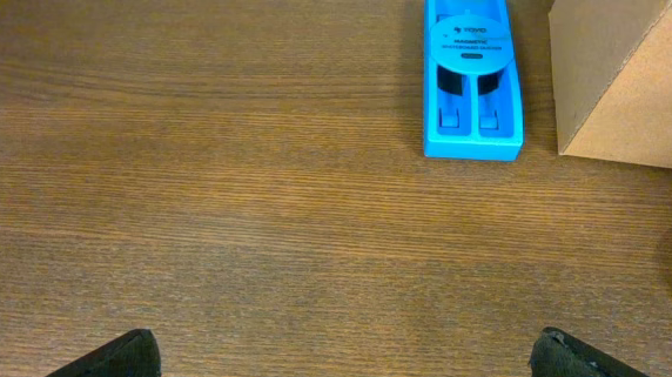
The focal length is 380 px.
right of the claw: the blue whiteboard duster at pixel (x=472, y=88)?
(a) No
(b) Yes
(b)
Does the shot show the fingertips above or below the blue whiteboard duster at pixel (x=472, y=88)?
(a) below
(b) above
(a)
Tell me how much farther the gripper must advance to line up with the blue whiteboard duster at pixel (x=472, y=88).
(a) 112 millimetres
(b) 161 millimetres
(b)
